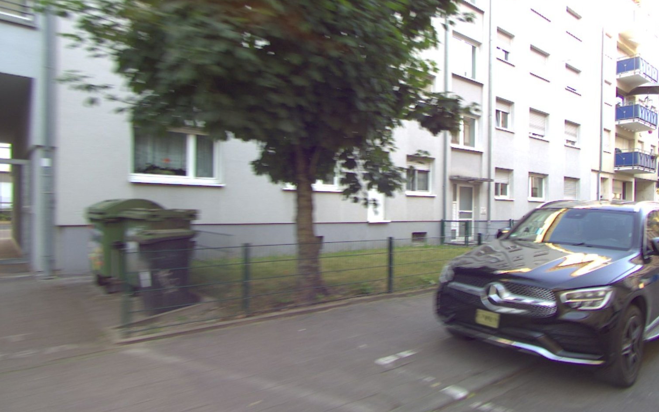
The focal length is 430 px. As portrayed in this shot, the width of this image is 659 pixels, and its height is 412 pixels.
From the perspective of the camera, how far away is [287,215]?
440 inches

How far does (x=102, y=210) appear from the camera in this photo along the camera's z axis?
6.72m

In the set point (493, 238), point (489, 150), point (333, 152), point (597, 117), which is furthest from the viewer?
point (597, 117)

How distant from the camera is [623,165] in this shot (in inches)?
995

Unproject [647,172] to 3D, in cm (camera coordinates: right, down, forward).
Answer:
(2223, -226, 2901)

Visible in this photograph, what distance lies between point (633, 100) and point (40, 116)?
1146 inches

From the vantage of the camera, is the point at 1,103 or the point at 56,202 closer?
the point at 56,202

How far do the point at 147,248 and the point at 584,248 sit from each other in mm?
4863

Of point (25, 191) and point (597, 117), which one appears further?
point (597, 117)

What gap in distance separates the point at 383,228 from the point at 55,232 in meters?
8.56

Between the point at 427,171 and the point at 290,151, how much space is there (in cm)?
999

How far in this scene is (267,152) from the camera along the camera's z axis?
19.6 feet

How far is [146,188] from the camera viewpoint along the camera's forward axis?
9.33 meters

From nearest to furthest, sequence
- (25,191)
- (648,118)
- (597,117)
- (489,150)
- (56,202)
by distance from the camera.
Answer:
(56,202), (25,191), (489,150), (597,117), (648,118)

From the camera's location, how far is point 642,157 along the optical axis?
969 inches

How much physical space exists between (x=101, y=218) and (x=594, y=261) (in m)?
6.63

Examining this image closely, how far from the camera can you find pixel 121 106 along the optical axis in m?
5.41

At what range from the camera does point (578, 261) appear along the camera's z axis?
12.8ft

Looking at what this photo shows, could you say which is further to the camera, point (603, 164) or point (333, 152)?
point (603, 164)

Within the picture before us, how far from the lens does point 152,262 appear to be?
5188 mm

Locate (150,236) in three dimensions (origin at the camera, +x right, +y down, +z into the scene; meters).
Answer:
(-2.14, 0.35, 5.32)

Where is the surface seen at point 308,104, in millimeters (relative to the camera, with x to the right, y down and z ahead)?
(-252, -1199, 5351)

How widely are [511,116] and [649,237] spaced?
15291 millimetres
